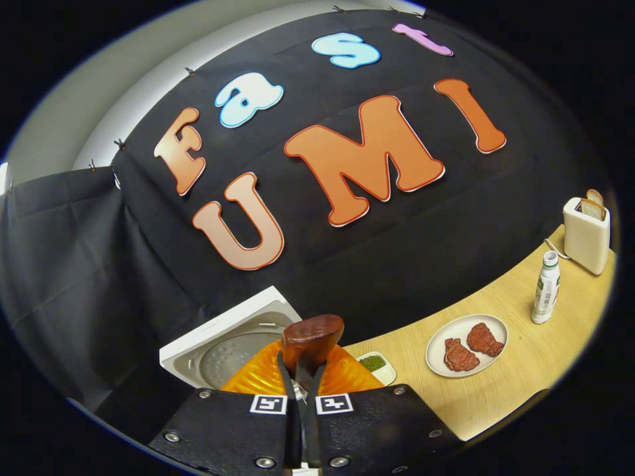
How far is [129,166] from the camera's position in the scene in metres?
0.707

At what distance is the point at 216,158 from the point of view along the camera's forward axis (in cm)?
64.5

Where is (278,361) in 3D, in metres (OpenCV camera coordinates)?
(-0.020, 0.077, 0.097)

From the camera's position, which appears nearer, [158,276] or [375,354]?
[375,354]

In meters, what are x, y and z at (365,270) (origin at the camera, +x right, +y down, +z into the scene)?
(0.145, 0.108, 0.616)

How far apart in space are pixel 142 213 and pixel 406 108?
117.2cm

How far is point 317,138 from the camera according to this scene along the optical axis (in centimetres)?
52.3

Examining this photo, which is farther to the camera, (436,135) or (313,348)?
(436,135)

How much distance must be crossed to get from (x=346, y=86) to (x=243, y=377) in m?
0.700

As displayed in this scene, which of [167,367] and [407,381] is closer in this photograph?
[167,367]

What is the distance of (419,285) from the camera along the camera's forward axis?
1.900 ft

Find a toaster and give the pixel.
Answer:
(587, 234)

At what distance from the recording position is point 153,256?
31.00 inches

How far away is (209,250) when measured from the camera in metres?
0.775

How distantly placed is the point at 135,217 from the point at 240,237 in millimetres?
644

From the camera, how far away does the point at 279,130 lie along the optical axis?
22.19 inches

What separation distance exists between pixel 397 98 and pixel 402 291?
0.650m

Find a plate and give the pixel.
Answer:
[465,345]

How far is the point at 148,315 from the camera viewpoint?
0.602m

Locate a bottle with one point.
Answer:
(545, 287)
